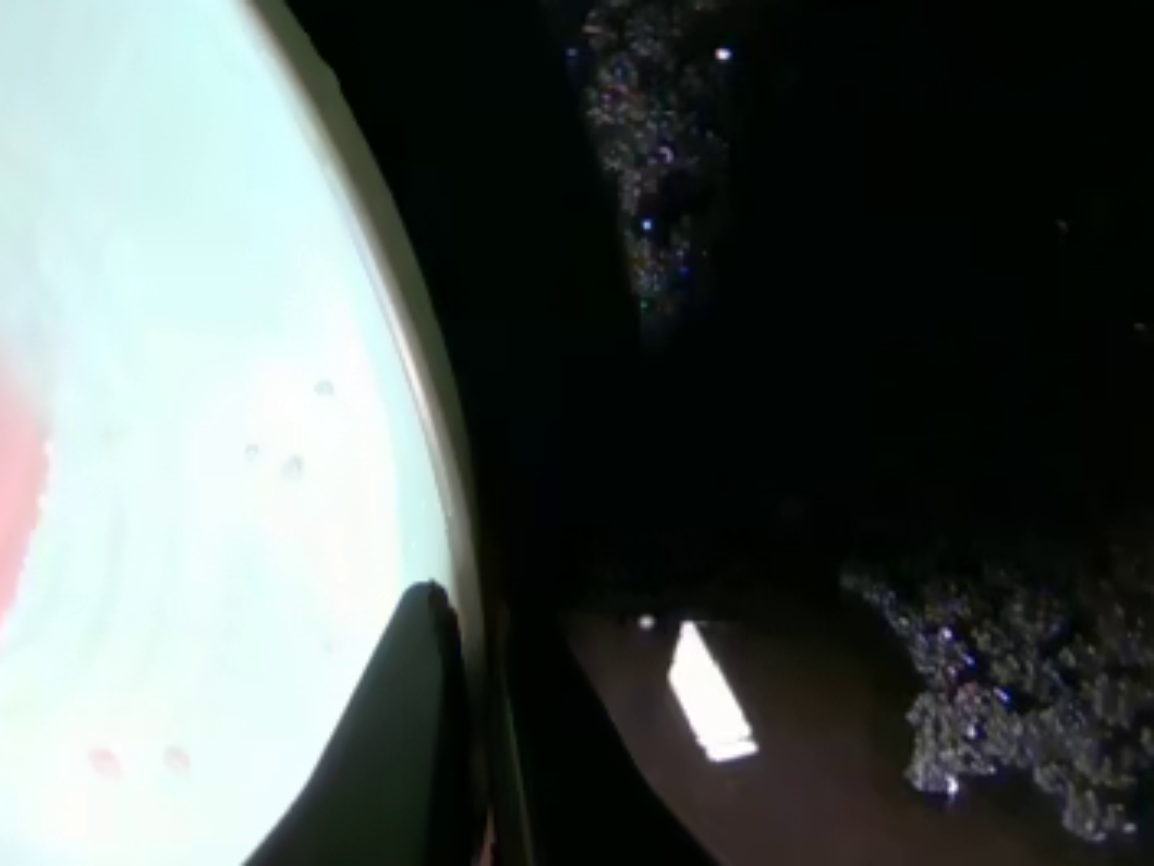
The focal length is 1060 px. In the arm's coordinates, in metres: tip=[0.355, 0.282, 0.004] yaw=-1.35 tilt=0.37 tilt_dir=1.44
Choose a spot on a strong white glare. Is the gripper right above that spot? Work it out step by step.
Strong white glare: pixel (704, 694)
Spot straight below the gripper: (472, 616)
Error right in the image ≈ 0.021 m
Error up in the image ≈ -0.005 m
Image right, in the arm's axes = (cos(yaw), sin(yaw)) = (cos(-1.35), sin(-1.35)) = (0.219, -0.976)
Image up, in the arm's axes = (-sin(yaw), cos(yaw)) = (0.976, 0.219)
Move = error right × image right + error up × image up = 0.021 × (0.219, -0.976) + (-0.005) × (0.976, 0.219) = (0.000, -0.022) m
Target = tip + move = (0.355, 0.282) + (0.000, -0.022) = (0.355, 0.260) m
Distance to move = √(0.000² + (-0.022)²) = 0.022 m
Lined up (within 0.02 m)? 0.022 ≥ 0.02, so no
